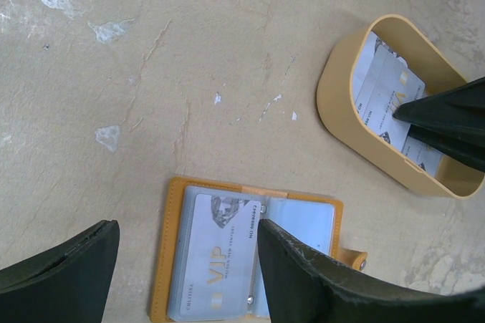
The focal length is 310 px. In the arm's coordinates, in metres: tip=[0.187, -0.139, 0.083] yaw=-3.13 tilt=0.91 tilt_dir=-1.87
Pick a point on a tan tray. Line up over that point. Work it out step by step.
Tan tray: at (456, 182)
Where the gripper would land: (152, 212)
Gap right in the picture ~ 0.298 m
Gap up in the picture ~ 0.024 m
Picture right, in the arm's axes = (cos(yaw), sin(yaw)) = (cos(-3.13), sin(-3.13)) = (-1.000, -0.012)
Picture up, in the arm's axes = (-sin(yaw), cos(yaw)) = (0.012, -1.000)
Move = gap right * picture right + gap up * picture up = 0.298 * (-1.000, -0.012) + 0.024 * (0.012, -1.000) = (-0.298, -0.028) m
Target = tip + move = (0.187, -0.139) + (-0.298, -0.028) = (-0.111, -0.167) m
Distance to move = sqrt((-0.298)**2 + (-0.028)**2) = 0.299 m
Lined up already (within 0.02 m)? 0.299 >= 0.02, so no
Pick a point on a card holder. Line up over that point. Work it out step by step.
Card holder: at (197, 261)
Where the gripper would land: (152, 212)
Gap right in the picture ~ 0.029 m
Gap up in the picture ~ -0.033 m
Picture right, in the arm's axes = (cos(yaw), sin(yaw)) = (cos(-3.13), sin(-3.13)) = (-1.000, -0.012)
Picture up, in the arm's axes = (-sin(yaw), cos(yaw)) = (0.012, -1.000)
Move = gap right * picture right + gap up * picture up = 0.029 * (-1.000, -0.012) + (-0.033) * (0.012, -1.000) = (-0.029, 0.033) m
Target = tip + move = (0.187, -0.139) + (-0.029, 0.033) = (0.158, -0.106) m
Distance to move = sqrt((-0.029)**2 + 0.033**2) = 0.044 m
Lined up already (within 0.02 m)? 0.044 >= 0.02, so no
